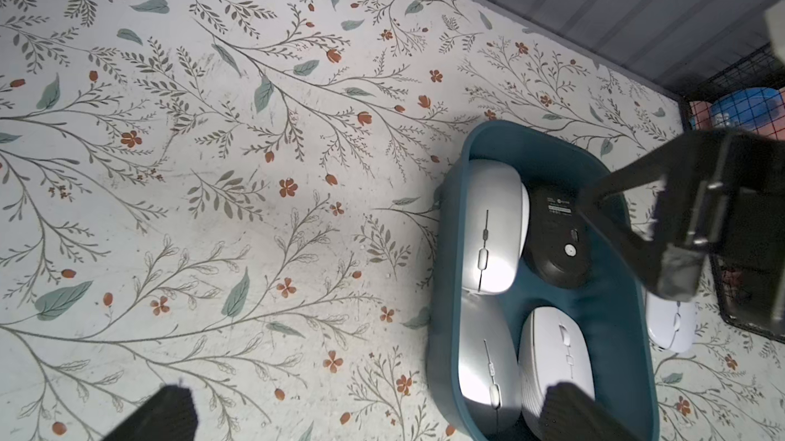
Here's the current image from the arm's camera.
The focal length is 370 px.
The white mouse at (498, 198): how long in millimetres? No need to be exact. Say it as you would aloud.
One hundred five millimetres
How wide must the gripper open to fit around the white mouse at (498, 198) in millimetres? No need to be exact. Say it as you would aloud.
Fifty-one millimetres
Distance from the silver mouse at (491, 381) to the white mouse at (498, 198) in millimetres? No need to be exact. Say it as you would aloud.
One hundred thirty-two millimetres
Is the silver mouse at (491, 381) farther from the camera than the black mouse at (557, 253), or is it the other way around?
The black mouse
